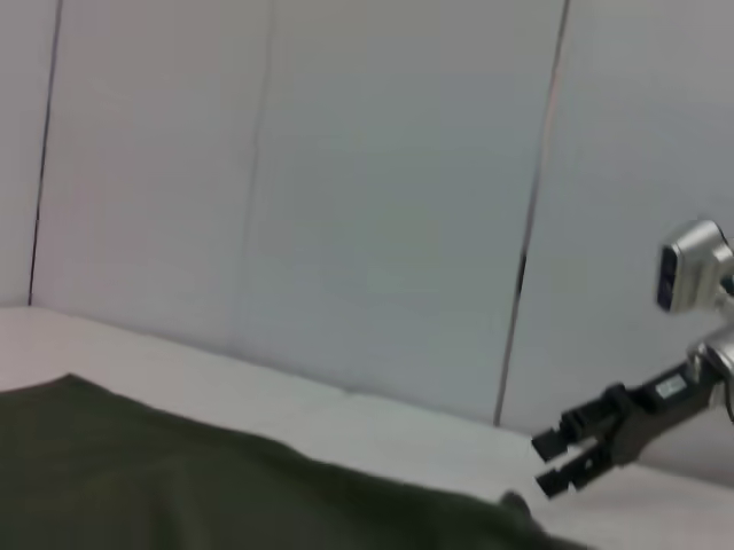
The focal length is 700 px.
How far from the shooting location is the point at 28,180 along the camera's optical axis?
3.666ft

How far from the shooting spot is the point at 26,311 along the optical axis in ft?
3.617

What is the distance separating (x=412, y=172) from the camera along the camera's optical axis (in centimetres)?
87.7

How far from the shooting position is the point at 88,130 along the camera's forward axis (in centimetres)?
109.7

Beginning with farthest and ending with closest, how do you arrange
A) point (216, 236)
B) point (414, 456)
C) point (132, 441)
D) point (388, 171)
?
point (216, 236) > point (388, 171) > point (414, 456) > point (132, 441)

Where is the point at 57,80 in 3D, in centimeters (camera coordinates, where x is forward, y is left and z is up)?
(111.7, 47.7, 31.6)

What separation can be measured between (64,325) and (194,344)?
19.2 cm

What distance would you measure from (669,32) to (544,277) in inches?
11.42

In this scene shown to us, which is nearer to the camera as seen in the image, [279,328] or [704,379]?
[704,379]

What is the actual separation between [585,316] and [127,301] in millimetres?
676

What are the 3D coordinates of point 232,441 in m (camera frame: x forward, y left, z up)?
(0.630, 0.114, -0.146)

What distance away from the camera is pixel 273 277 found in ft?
3.183

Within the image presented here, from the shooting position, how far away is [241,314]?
99.5 cm

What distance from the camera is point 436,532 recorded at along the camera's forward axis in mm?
481

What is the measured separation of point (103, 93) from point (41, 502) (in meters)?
0.770

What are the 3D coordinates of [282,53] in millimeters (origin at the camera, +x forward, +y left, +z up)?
(955, 104, 309)

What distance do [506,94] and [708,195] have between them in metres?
0.247

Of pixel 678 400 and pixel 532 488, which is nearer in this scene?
pixel 678 400

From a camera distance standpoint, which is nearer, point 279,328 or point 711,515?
point 711,515

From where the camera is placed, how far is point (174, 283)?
3.421 ft

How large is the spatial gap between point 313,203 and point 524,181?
0.283 m

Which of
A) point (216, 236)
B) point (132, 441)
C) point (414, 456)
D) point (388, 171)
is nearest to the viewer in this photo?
point (132, 441)

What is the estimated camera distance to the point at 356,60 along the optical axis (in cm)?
90.9
